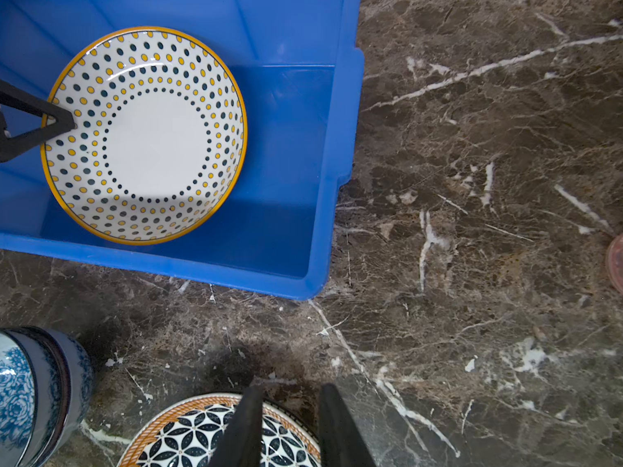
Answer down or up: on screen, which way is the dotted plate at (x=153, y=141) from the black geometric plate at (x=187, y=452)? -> up
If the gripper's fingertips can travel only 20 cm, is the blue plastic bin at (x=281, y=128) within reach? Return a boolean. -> false
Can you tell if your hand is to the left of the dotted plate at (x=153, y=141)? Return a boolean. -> false
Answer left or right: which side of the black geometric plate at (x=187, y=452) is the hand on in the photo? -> right
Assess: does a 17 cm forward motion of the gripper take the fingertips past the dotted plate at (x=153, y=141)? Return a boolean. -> false
